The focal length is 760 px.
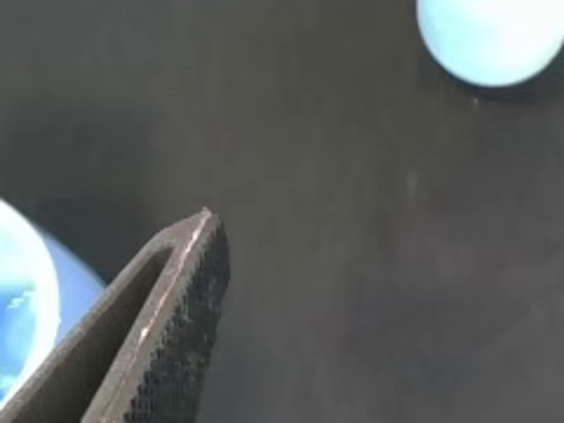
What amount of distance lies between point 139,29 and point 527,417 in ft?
0.774

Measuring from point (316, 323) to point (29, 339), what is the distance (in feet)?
0.382

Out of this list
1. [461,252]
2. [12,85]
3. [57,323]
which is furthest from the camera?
[12,85]

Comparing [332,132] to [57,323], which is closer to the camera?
[57,323]

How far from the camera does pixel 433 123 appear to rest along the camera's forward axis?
1.083 feet

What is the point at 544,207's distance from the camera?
312mm

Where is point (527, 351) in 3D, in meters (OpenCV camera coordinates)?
(0.101, 0.057, 0.298)

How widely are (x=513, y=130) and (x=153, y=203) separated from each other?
0.157 metres

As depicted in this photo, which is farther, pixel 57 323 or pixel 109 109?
pixel 109 109

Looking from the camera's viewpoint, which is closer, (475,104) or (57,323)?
(57,323)

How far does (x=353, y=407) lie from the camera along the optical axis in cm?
30.3

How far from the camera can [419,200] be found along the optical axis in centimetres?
32.2

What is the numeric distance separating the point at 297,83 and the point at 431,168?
7.0cm

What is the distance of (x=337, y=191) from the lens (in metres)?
0.329

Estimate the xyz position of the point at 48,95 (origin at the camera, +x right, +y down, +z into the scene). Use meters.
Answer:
(-0.097, -0.049, 0.360)

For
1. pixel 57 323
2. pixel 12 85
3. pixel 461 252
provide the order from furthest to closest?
pixel 12 85, pixel 461 252, pixel 57 323

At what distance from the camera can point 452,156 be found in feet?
1.066

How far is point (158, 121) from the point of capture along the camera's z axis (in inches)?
13.74

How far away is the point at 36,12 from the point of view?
36.8cm

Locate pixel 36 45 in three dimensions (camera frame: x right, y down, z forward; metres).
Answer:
(-0.103, -0.071, 0.366)

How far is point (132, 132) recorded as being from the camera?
13.77 inches

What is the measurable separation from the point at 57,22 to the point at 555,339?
0.840 feet

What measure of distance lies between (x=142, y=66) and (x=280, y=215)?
3.55 inches
